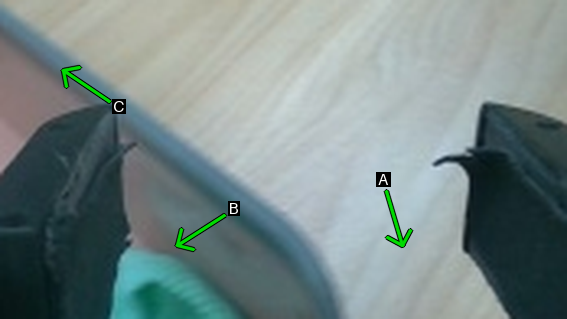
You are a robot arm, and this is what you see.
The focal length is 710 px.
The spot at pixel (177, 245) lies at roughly 8.1 inches from the camera.
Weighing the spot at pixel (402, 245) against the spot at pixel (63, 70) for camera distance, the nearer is the spot at pixel (63, 70).
